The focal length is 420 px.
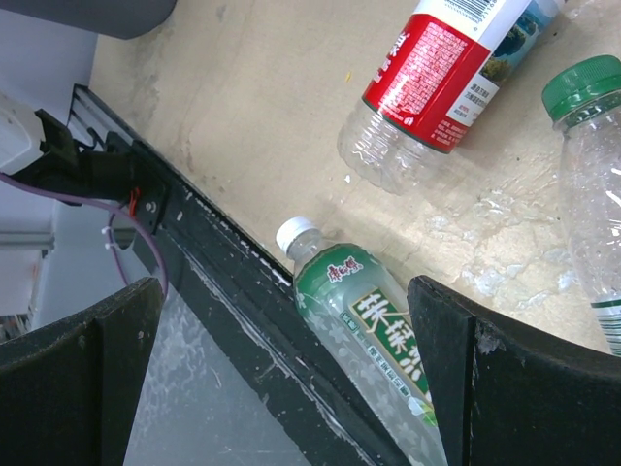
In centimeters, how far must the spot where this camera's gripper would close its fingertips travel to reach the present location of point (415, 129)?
12.4

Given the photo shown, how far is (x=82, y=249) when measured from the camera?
2.246 feet

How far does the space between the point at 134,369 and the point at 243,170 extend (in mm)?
309

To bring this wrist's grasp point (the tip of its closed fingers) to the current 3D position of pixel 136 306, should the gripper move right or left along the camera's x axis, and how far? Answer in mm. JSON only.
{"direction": "left", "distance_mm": 42}

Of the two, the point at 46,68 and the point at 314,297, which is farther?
the point at 46,68

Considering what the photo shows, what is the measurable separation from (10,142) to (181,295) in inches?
9.15

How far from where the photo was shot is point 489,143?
0.255 metres

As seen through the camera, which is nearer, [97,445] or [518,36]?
[97,445]

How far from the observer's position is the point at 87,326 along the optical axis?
9.3cm

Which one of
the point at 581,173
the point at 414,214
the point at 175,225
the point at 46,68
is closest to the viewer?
the point at 581,173

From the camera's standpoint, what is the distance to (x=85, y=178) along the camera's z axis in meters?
0.485

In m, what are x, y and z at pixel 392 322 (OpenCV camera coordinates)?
(0.046, 0.051, 0.242)

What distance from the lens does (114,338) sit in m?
0.106

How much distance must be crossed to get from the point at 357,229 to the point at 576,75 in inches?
6.64

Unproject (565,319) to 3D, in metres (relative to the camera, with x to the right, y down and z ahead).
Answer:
(0.135, 0.046, 0.228)

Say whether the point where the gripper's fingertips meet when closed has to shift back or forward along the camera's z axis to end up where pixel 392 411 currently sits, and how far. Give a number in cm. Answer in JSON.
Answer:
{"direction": "forward", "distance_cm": 7.8}

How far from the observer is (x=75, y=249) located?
2.343ft

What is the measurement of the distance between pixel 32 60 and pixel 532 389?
0.827 meters

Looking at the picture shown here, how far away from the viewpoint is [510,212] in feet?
0.810

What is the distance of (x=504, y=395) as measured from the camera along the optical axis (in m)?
0.086

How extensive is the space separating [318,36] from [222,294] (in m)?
0.256

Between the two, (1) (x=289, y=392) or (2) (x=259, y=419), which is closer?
(1) (x=289, y=392)

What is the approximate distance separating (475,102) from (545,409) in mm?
186

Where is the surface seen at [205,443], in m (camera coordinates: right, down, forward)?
(-0.113, 0.225, 0.438)

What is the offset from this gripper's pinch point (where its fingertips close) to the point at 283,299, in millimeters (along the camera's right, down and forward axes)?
(-14, 40, 218)

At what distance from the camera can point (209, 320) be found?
0.437 metres

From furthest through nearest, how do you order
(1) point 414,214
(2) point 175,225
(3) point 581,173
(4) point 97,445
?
(2) point 175,225
(1) point 414,214
(3) point 581,173
(4) point 97,445
